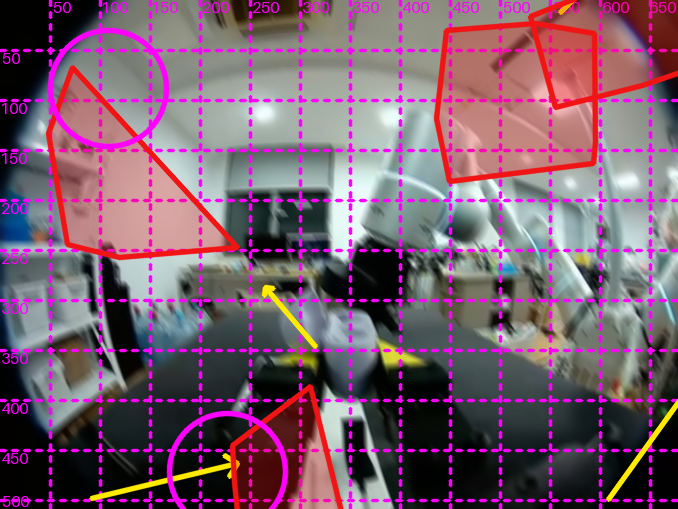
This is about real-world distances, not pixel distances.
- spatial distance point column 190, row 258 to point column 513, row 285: 3.71m
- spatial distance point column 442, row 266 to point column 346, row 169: 1.84m
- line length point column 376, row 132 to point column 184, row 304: 3.10m
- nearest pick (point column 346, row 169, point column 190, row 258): point column 190, row 258
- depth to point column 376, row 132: 2.44m
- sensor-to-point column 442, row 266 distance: 2.02m
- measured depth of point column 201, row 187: 2.50m
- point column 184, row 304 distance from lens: 2.03m
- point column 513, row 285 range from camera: 1.78m
